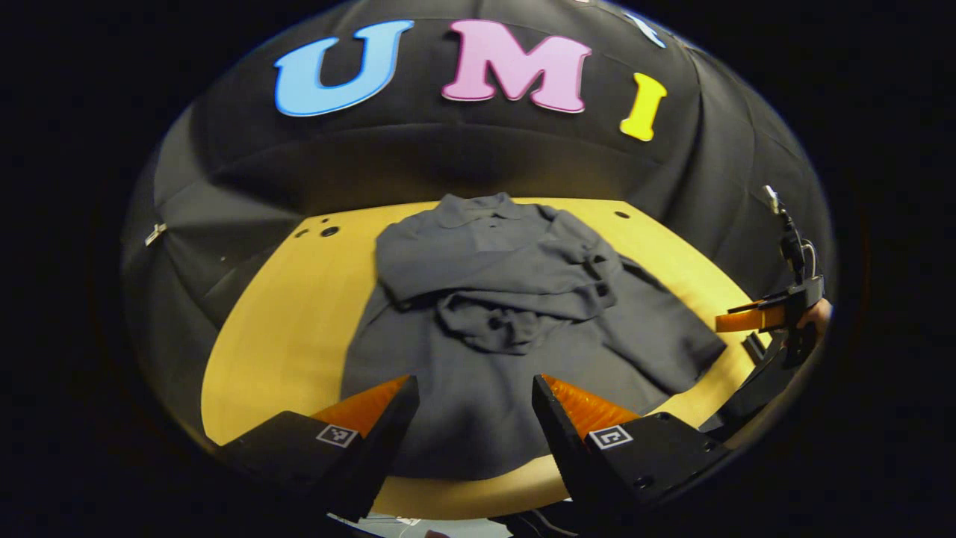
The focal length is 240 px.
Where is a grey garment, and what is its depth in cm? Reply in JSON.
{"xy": [509, 301], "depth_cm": 26.6}
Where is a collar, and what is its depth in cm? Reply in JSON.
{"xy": [456, 211], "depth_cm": 51.6}
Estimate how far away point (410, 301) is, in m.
0.30
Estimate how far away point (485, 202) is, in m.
0.56
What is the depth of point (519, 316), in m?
0.26
